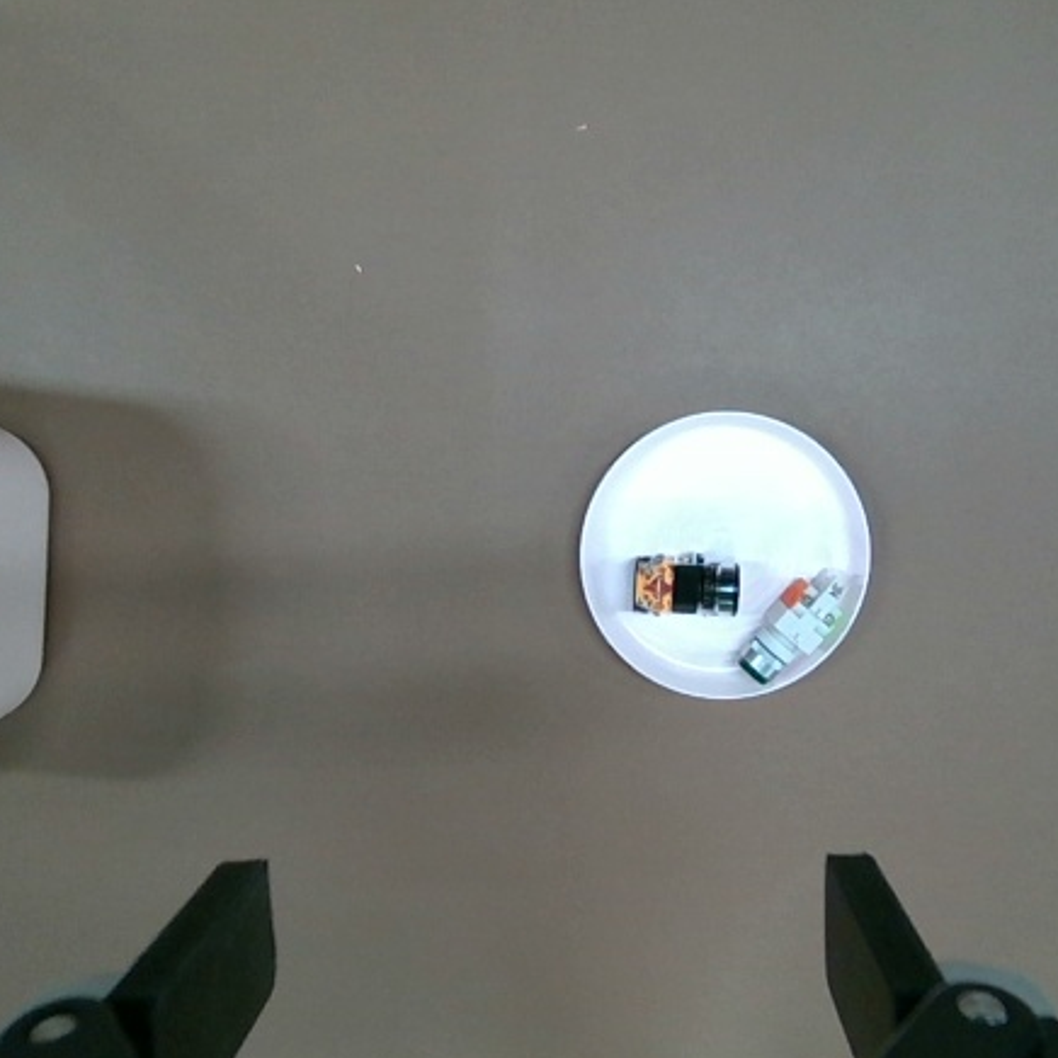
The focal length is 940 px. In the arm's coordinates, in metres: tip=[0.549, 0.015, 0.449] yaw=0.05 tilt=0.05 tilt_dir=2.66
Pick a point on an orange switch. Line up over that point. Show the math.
Orange switch: pixel (685, 586)
Spot straight below the gripper: (615, 560)
Error right in the picture ≈ 0.044 m
Error up in the picture ≈ -0.013 m
Picture right, in the arm's axes = (cos(yaw), sin(yaw)) = (cos(0.05), sin(0.05)) = (0.999, 0.050)
Picture up, in the arm's axes = (-sin(yaw), cos(yaw)) = (-0.050, 0.999)
Move = error right × picture right + error up × picture up = 0.044 × (0.999, 0.050) + (-0.013) × (-0.050, 0.999) = (0.045, -0.011) m
Goal = tip + move = (0.549, 0.015) + (0.045, -0.011) = (0.594, 0.004) m
Length of the move = √(0.045² + (-0.011)²) = 0.046 m
Lined up before the move (within 0.02 m)? 0.046 ≥ 0.02, so no
